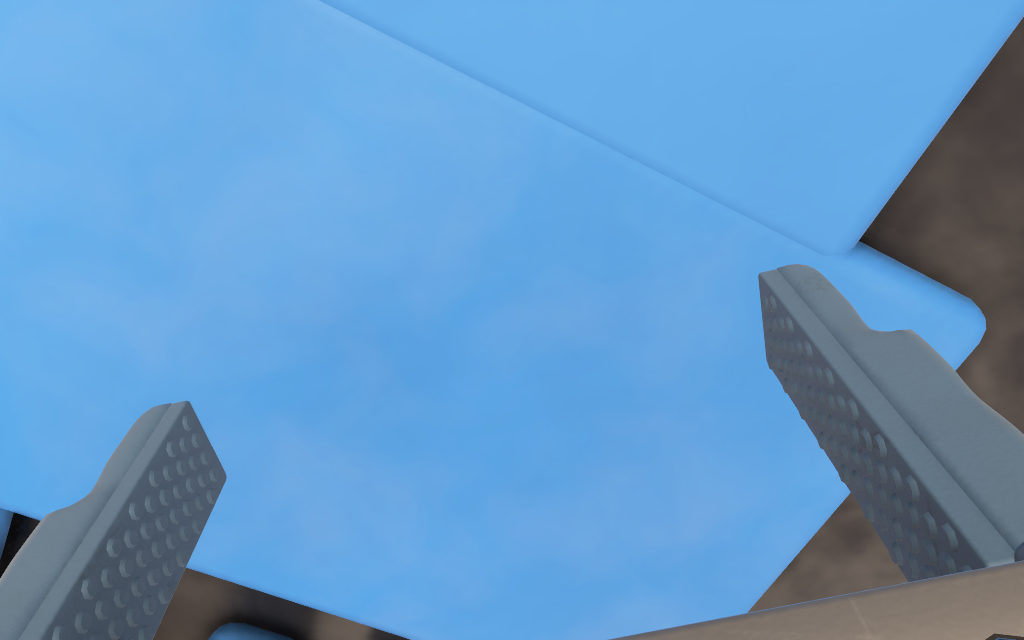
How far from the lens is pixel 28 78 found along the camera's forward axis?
0.21 metres

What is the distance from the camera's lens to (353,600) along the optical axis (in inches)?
11.84

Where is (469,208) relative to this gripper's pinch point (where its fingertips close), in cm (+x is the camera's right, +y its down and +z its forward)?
(-0.6, -4.5, 7.7)

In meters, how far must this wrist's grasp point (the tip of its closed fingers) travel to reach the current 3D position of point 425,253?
0.09

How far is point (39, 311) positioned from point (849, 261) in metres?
0.25

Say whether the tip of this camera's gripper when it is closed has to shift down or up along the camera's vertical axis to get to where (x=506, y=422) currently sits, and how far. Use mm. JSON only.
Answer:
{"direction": "down", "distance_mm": 23}

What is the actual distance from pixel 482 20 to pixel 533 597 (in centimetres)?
21.0

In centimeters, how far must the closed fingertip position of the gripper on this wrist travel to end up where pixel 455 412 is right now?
11.2

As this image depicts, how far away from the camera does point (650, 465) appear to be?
276 mm

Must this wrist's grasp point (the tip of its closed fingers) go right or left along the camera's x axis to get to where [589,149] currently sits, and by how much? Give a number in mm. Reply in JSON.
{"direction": "right", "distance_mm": 29}

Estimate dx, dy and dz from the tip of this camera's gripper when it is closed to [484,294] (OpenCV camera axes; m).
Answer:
(-0.002, -0.020, 0.090)

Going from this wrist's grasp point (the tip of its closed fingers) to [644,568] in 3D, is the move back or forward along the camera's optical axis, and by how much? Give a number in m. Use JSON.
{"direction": "forward", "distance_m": 0.144}

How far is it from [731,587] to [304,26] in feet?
0.81

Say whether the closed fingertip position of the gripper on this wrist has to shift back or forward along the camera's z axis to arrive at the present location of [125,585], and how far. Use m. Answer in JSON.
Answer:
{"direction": "back", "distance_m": 0.032}

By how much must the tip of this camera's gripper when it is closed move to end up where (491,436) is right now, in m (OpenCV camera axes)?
(0.000, 0.028, 0.114)

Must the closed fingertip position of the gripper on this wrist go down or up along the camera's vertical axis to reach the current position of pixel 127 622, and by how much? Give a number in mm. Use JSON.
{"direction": "down", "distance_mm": 35}

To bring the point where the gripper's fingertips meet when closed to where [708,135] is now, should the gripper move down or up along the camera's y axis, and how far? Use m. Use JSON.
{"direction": "up", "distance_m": 0.064}

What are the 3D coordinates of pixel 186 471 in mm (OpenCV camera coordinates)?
(-60, 28, 145)

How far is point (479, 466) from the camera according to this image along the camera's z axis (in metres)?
0.27

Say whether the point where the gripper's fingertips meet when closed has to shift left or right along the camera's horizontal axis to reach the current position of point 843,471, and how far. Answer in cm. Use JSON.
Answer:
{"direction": "right", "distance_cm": 5.6}
